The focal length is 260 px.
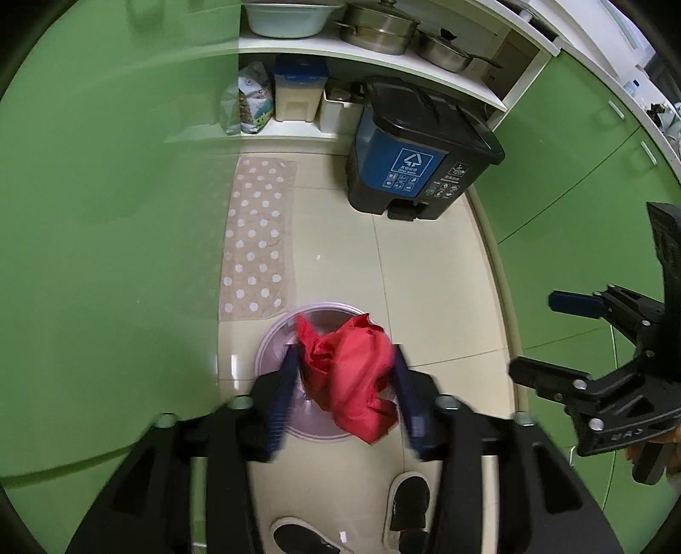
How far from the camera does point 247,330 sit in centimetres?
63.6

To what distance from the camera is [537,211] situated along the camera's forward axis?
0.640m

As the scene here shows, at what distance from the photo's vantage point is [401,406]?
0.079m

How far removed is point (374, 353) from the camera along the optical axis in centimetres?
10.3

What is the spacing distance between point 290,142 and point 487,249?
0.845m

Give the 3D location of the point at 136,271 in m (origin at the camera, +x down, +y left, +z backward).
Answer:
(-0.017, 0.210, -0.205)

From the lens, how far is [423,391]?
81 mm

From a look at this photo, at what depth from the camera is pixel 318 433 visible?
359 mm

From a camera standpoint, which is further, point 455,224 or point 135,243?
point 455,224

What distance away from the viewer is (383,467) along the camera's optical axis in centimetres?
58.2

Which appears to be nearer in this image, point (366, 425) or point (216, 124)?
point (366, 425)

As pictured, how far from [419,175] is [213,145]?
527 mm

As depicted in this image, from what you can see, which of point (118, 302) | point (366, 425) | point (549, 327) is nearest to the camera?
point (366, 425)

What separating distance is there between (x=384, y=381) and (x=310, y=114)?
952 mm

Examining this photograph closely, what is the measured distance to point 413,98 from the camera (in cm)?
55.7

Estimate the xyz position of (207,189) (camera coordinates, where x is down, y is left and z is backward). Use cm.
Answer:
(-20.5, 28.1, -46.5)

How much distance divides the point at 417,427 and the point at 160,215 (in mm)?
335

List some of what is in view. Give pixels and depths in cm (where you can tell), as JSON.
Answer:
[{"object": "crumpled red wrapper", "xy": [349, 375], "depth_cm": 10.0}, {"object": "white shelf", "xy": [381, 59]}, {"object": "dotted mat", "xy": [259, 238], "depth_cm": 72.8}]
